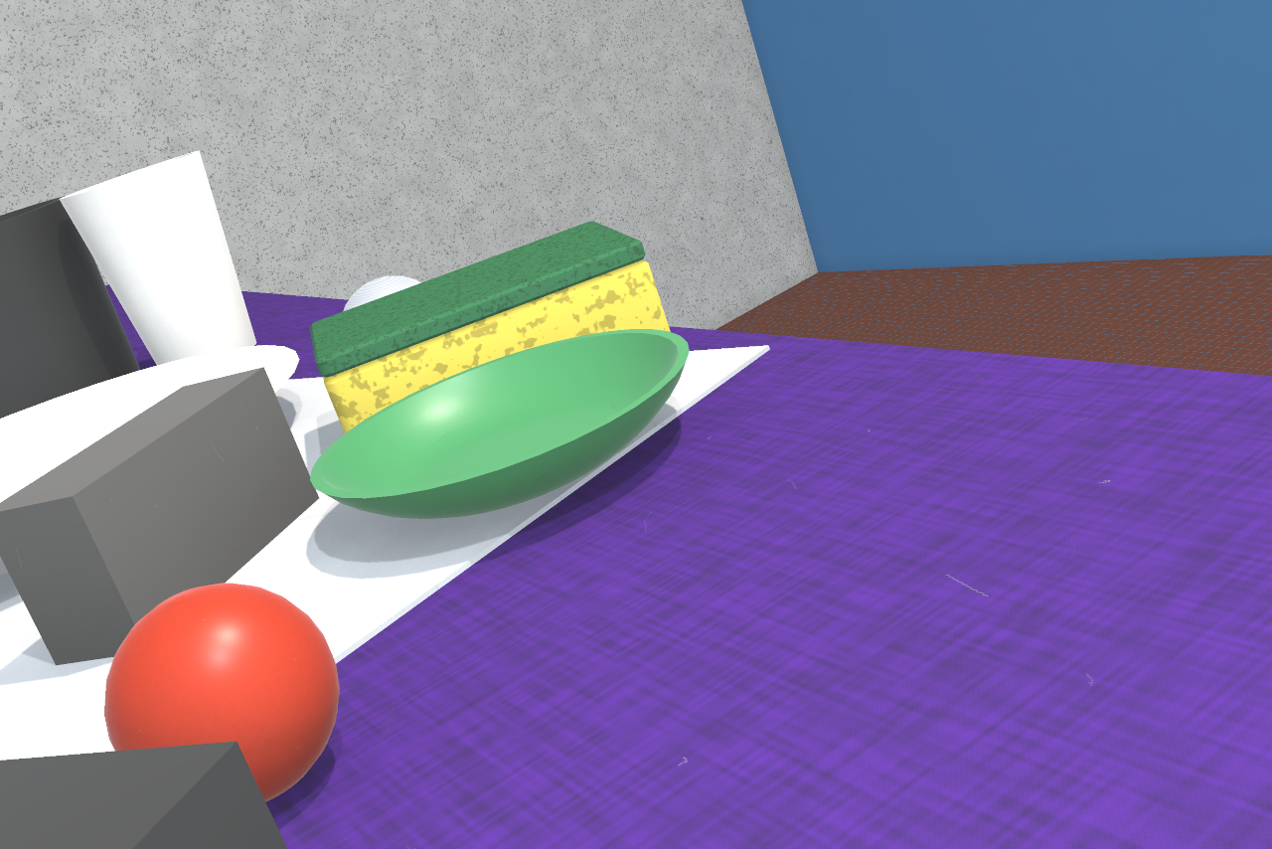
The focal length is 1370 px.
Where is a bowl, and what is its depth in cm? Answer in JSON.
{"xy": [505, 427], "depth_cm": 39.4}
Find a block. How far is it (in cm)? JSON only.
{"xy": [153, 512], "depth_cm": 33.9}
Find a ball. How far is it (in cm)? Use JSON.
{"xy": [227, 681], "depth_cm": 22.5}
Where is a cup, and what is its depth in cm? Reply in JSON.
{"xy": [166, 257], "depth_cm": 64.5}
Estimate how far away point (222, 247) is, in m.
0.668
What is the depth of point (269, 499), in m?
0.382
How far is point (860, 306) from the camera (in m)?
3.829
